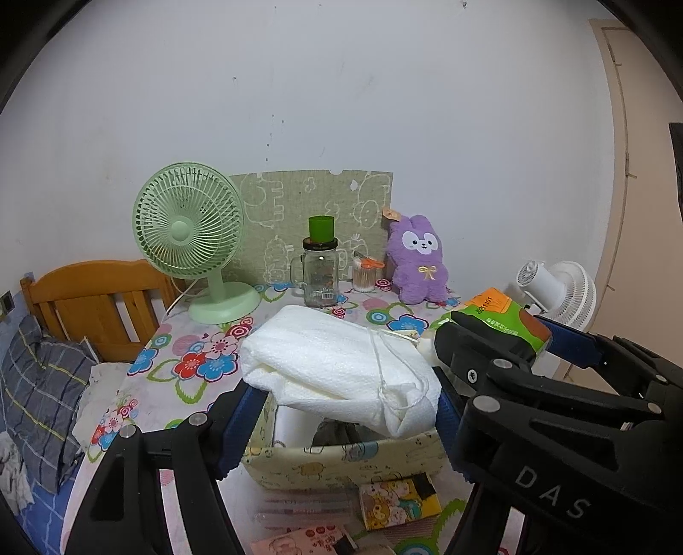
From this vantage point, how far off is the point at (483, 305)?
[1] 14 centimeters [2] 10 centimeters
1
Guess how far the small swab jar seen at (365, 278) is from the lens.
[1] 62 centimeters [2] 101 centimeters
1
Distance of the folded white towel seen at (333, 362) relative to the pack seen at (496, 315)?
[1] 6 centimeters [2] 27 centimeters [3] 16 centimeters [4] 10 centimeters
4
Quick check: how far is the small swab jar seen at (365, 278) from the pale yellow cartoon-print fabric box seen at (341, 464)?
[1] 23 centimeters [2] 47 centimeters
2
Tell me the distance between the point at (483, 305) and the small colourful box seen at (396, 499).
[1] 12 centimeters [2] 20 centimeters
2
